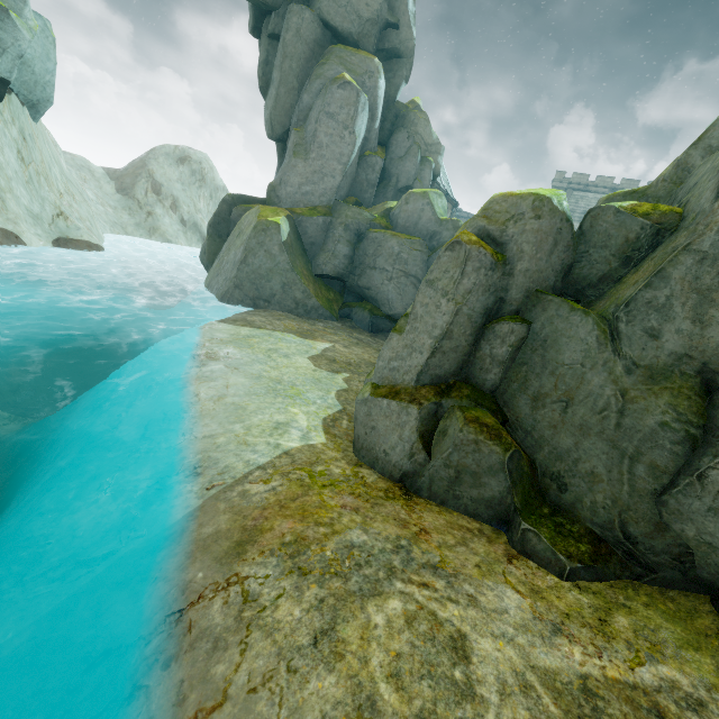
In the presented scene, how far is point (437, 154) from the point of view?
1089 inches

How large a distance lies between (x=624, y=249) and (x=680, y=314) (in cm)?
167

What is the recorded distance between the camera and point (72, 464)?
7461mm

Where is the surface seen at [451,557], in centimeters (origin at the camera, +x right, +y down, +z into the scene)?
(125, 270, 490)

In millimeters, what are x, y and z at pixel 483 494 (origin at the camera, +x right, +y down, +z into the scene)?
(2007, 2189, 5812)

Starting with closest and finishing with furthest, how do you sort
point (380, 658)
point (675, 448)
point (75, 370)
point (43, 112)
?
point (380, 658), point (675, 448), point (75, 370), point (43, 112)

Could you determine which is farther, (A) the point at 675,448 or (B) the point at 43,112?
(B) the point at 43,112

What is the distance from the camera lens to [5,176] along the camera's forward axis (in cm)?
2173

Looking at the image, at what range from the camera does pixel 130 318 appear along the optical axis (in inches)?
960

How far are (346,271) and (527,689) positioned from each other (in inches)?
831

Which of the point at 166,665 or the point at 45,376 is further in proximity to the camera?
the point at 45,376

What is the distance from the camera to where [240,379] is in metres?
10.4

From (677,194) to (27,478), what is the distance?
644 inches

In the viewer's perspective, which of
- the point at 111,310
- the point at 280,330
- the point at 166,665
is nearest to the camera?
the point at 166,665

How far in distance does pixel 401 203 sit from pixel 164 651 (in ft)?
73.3

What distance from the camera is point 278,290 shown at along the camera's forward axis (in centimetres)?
2059

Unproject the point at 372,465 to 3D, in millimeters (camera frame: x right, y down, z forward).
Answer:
(258, 2119, 7176)

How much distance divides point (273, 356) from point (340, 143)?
54.1 ft

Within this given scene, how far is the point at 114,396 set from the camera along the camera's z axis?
9977 millimetres

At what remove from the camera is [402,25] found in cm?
2442

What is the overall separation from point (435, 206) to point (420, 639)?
21832mm

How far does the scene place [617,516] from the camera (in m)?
4.97

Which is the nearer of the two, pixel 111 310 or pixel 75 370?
pixel 75 370
